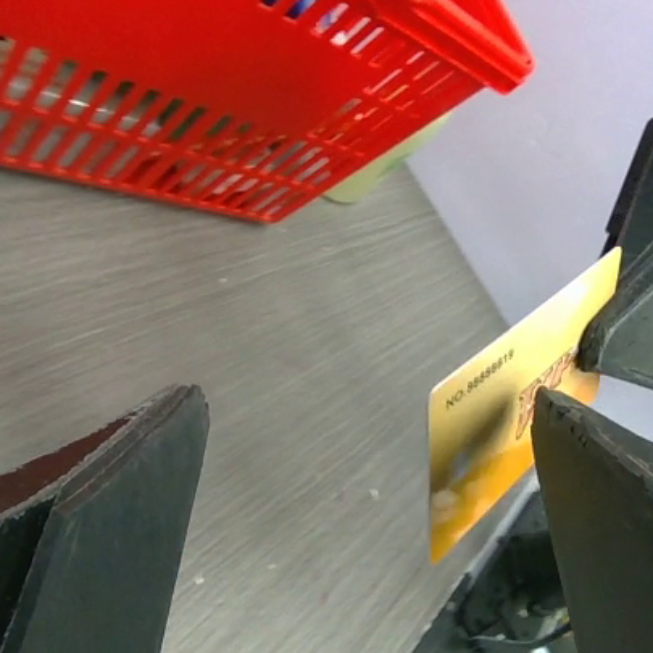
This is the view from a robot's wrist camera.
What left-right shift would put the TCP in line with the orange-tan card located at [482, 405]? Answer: 1.0 inches to the right
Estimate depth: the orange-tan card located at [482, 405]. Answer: 5.6 inches
